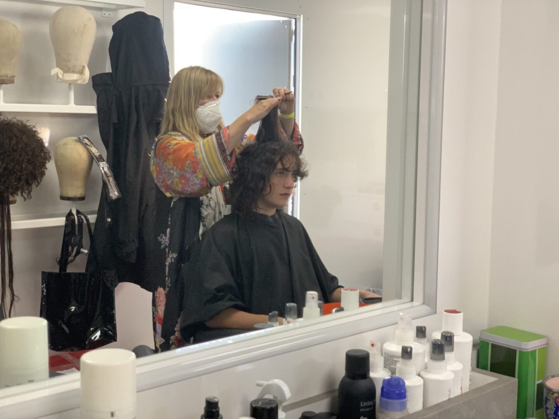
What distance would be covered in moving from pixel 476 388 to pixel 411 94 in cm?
54

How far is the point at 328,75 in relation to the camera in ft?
6.44

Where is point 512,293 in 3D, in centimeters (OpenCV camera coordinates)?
(48, 17, 117)

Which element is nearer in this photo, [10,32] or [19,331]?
[19,331]

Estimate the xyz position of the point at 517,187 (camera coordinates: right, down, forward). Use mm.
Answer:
(484, -45, 1154)

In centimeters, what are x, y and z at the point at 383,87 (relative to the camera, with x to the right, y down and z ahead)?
(25, -30, 137)

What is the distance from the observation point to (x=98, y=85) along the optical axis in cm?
167

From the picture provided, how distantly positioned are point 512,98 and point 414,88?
0.23m

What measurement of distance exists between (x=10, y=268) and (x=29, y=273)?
50mm

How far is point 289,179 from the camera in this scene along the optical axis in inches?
56.0

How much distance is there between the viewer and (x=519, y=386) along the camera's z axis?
1.09 meters

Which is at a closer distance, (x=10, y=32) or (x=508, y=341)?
(x=508, y=341)

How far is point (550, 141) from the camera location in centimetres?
110

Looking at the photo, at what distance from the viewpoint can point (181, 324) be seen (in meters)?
1.21

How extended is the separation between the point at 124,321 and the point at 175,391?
0.74 m

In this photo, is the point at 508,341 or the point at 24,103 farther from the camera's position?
the point at 24,103

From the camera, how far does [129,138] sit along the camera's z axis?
1.69 metres

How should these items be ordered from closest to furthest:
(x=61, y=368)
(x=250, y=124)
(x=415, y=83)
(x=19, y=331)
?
(x=19, y=331) → (x=61, y=368) → (x=415, y=83) → (x=250, y=124)

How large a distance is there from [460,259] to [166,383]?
2.20 ft

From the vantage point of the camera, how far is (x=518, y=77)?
1.15 m

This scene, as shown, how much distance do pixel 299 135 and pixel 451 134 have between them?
0.51 m

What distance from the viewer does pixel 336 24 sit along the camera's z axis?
76.4 inches

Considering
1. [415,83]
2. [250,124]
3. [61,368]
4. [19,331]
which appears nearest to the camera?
[19,331]
